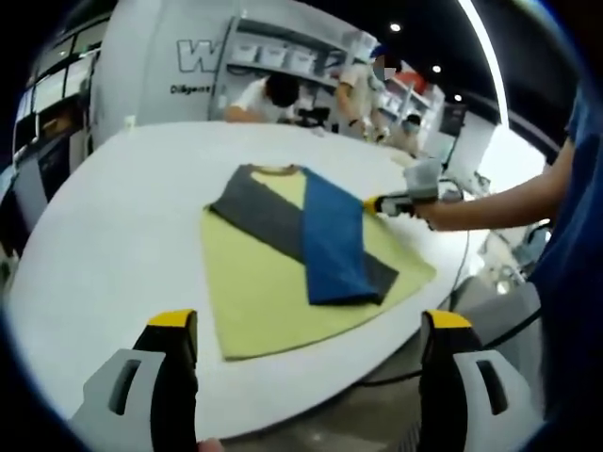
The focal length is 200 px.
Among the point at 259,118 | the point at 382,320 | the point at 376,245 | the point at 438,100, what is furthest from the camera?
the point at 438,100

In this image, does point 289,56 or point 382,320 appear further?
point 289,56

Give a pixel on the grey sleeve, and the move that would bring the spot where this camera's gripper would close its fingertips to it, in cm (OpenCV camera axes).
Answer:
(272, 222), offset (-5.3, -5.7, 20.4)

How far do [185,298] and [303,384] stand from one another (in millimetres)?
154

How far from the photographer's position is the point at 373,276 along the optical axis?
11.33 inches

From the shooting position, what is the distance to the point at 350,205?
17.39 inches

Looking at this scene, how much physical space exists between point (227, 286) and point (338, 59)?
333.0 cm

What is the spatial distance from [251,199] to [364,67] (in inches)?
63.65

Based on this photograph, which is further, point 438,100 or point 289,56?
point 438,100

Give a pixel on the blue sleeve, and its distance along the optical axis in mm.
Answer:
[332, 240], 327 mm

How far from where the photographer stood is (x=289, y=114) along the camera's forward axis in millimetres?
1365

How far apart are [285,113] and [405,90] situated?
283.9 centimetres

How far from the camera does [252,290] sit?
0.221m

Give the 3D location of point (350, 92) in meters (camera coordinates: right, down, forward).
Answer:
(0.357, -1.072, 1.319)

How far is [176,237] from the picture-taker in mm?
247

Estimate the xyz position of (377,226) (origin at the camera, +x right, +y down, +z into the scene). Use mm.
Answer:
(152, 0, 411)

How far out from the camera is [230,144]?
2.016 feet

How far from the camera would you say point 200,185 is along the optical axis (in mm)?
366

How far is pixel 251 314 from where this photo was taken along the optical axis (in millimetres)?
196
